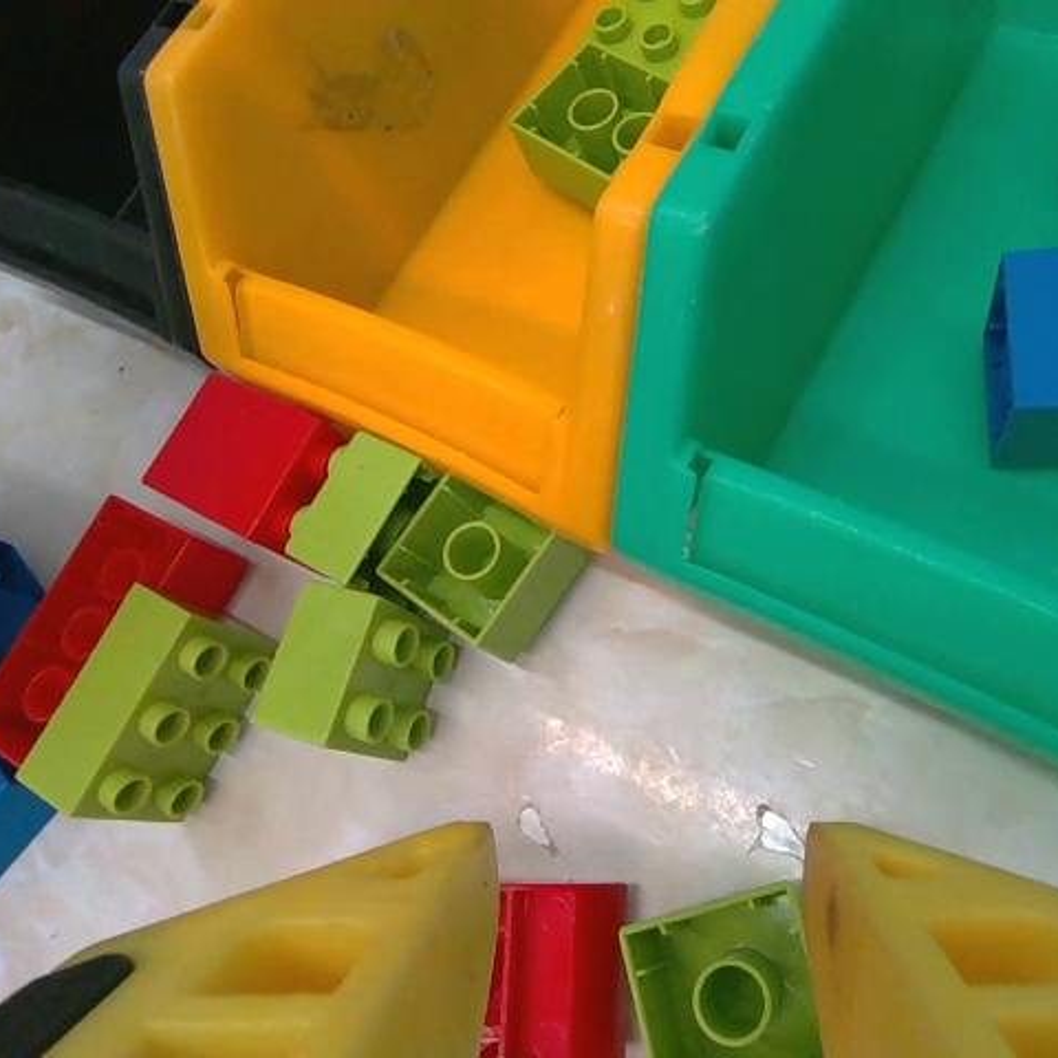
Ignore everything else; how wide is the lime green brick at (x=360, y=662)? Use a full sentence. The real-world width of the lime green brick at (x=360, y=662) is close to 3.4 centimetres.
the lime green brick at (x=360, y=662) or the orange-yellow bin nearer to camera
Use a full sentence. Of the two, the lime green brick at (x=360, y=662) and the orange-yellow bin, the one nearest the camera is the lime green brick.
